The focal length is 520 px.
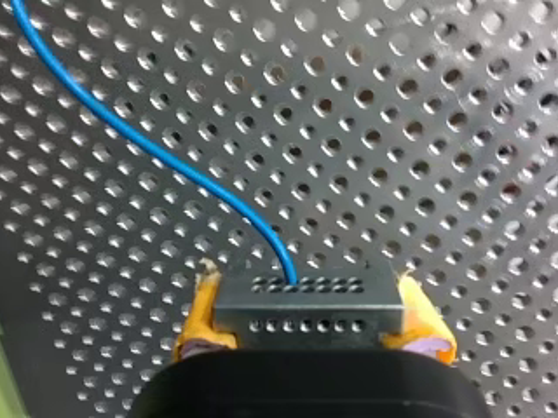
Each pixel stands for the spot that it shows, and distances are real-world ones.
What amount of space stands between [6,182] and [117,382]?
0.456 feet

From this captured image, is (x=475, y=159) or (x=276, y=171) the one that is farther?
(x=276, y=171)

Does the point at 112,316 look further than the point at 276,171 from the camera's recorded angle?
Yes

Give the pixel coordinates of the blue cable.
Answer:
(143, 145)

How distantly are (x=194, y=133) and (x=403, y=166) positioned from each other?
107mm

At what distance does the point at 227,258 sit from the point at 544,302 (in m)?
0.17

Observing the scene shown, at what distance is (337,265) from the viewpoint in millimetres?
281

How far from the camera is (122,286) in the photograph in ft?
1.02

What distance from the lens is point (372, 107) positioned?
0.25m

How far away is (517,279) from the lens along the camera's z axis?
10.47 inches

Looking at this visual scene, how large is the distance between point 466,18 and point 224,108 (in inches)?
4.77

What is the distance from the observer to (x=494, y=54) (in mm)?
235

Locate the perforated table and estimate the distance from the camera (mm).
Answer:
(492,131), 245 mm

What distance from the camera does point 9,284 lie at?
32.5cm

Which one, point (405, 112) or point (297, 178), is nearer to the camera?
point (405, 112)

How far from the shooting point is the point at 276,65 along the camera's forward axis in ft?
0.84

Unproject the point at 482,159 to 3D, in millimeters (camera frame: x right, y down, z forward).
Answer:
(98, -24, 250)

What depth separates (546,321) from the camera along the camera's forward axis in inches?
10.64

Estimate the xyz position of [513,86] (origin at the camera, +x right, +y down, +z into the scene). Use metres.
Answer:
(0.107, -0.056, 0.237)

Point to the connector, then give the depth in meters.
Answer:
(311,312), 0.109 meters
